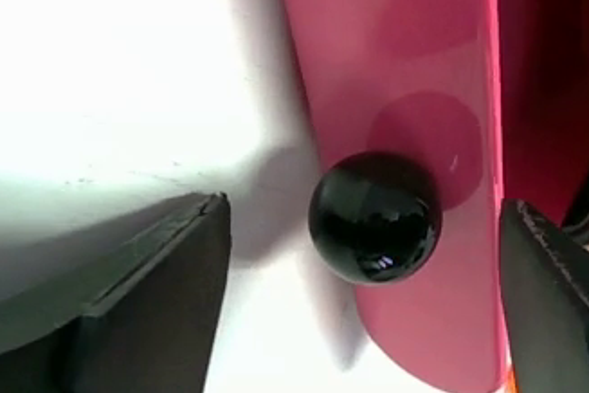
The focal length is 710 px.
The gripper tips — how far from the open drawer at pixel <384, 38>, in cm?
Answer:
3.7 centimeters from the fingertips.
